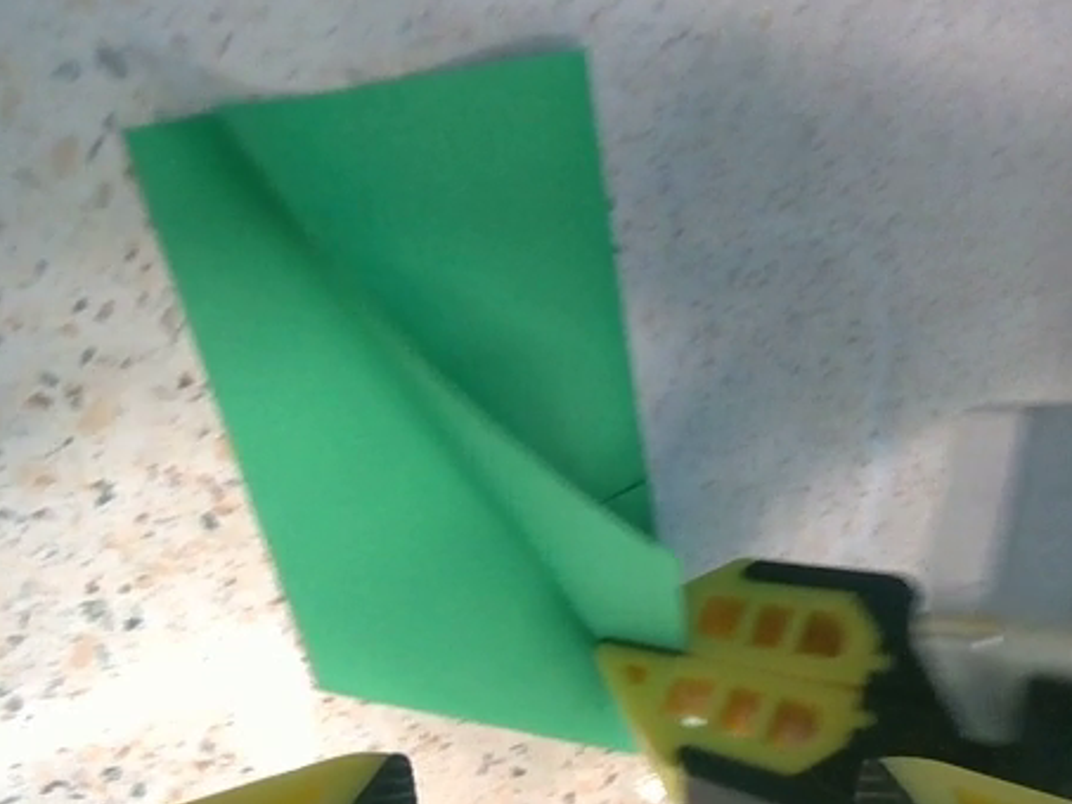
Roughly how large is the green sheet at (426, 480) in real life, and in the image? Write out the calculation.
Real span ≈ 12.6 cm
Opposite edges: (354, 91), (471, 718)
Apparent span = √((471 − 354)² + (718 − 91)²) = 638 px
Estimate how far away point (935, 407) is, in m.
0.36
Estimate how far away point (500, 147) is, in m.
0.18
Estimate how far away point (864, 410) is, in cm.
31.4
